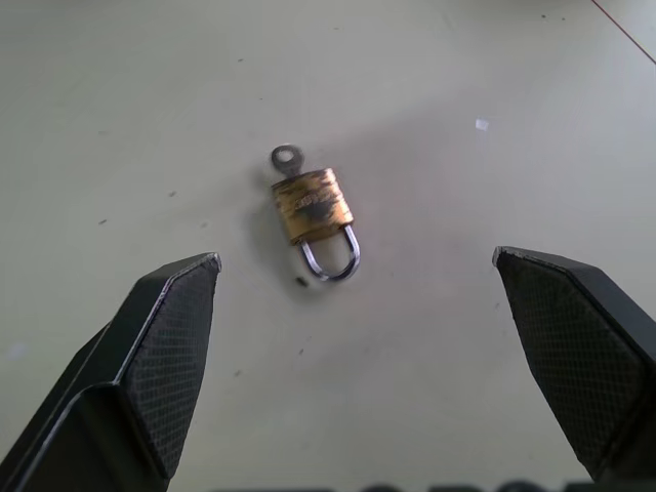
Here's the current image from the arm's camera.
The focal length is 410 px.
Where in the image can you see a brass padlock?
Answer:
<313, 205>
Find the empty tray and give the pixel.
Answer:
I can't answer that: there isn't an empty tray in the photo.
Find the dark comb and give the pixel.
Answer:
I don't see a dark comb.
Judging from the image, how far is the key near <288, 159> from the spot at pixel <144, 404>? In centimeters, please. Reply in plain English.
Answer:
Approximately 10.7 cm.
